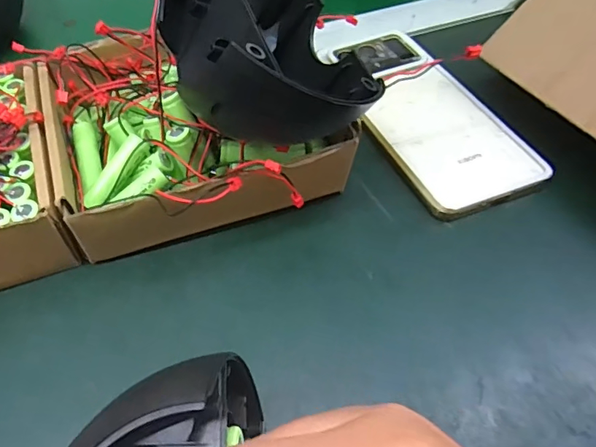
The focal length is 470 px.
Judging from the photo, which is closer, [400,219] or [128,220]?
[128,220]

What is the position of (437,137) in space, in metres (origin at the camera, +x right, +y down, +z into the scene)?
(0.086, -0.056, 0.315)

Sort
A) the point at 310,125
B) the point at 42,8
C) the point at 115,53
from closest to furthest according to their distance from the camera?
the point at 310,125 → the point at 115,53 → the point at 42,8

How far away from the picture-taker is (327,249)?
0.899 ft

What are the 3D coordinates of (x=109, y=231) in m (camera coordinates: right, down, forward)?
(-0.100, 0.004, 0.233)

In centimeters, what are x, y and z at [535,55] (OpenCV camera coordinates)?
(13.8, -10.2, 30.3)

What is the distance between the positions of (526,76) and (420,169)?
85 mm

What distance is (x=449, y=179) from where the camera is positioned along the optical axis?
0.296 m

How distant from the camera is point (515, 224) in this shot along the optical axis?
29.3 centimetres

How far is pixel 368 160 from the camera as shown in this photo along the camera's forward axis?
309mm

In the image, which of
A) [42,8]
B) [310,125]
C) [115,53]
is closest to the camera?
[310,125]

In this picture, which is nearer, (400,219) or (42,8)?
(400,219)

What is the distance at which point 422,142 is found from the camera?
0.313m

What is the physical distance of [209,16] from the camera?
23.4cm

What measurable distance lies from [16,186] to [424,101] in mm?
262

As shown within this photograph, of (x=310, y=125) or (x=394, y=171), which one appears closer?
(x=310, y=125)

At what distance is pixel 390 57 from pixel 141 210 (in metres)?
0.227

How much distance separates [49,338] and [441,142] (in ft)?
0.855

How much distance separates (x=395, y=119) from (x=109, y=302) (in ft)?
0.704

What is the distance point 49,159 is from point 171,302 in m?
0.101

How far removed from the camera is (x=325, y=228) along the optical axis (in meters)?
0.282

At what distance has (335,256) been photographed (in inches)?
10.70

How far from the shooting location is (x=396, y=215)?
0.294 m
